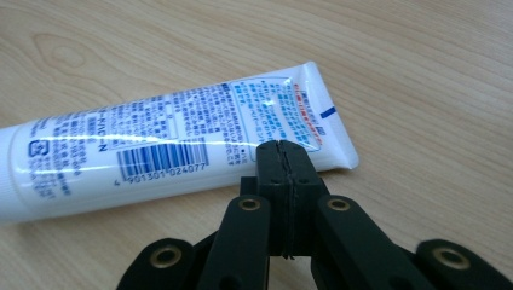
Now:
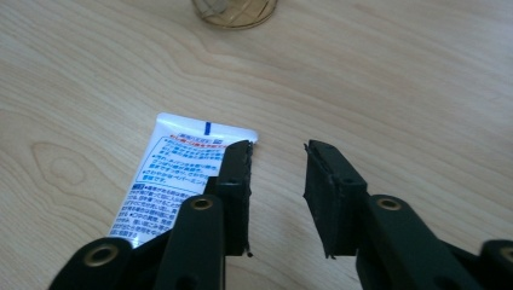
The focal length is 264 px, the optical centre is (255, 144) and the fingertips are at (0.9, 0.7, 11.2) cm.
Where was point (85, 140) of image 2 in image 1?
[84, 32]
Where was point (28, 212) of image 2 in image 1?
[31, 88]
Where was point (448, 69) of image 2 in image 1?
out of view
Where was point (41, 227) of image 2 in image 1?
[44, 100]
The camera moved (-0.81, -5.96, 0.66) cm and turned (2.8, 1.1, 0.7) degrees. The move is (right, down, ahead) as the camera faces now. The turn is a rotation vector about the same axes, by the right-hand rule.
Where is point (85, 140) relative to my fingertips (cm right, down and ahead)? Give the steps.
Match in image 1: (84, 32)
Lens distortion: small
With the camera's turn undone = (84, 32) rotated by (-2.8, -1.1, -0.7) degrees = (79, 48)
Parallax in y = 48 - 140 = -92 px
Pixels from centre = 48 - 144 = -96 px
Depth = (focal length * move down - pixels from centre * move ahead) / parallax = (264 * (-5.96) - (-96) * 0.66) / (-92) = (-1573.44 - (-63.36)) / (-92) = -1510.08 / (-92) = 16.4 cm
Right of the camera = (x - centre x) * depth / focal length = (85 - 255) * 16.4 / 264 = -10.6 cm
Down from the camera = (y - centre y) * depth / focal length = (140 - 144) * 16.4 / 264 = -0.2 cm
Offset = (right, down, depth) - fingertips = (-10.6, -0.2, 16.4) - (0.9, 0.7, 11.2) = (-11.5, -0.9, 5.2) cm
Between the fingers? no
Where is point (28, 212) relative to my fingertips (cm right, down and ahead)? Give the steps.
Match in image 1: (31, 88)
Lens distortion: small
With the camera's turn undone = (31, 88) rotated by (-2.8, -1.1, -0.7) degrees = (24, 103)
Parallax in y = 103 - 212 = -109 px
Pixels from centre = 103 - 144 = -41 px
Depth = (focal length * move down - pixels from centre * move ahead) / parallax = (264 * (-5.96) - (-41) * 0.66) / (-109) = (-1573.44 - (-27.06)) / (-109) = -1546.38 / (-109) = 14.2 cm
Right of the camera ≈ -12.4 cm
Down from the camera ≈ 3.6 cm
Offset = (right, down, depth) - fingertips = (-12.4, 3.6, 14.2) - (0.9, 0.7, 11.2) = (-13.3, 2.9, 3.0) cm
Between the fingers? no
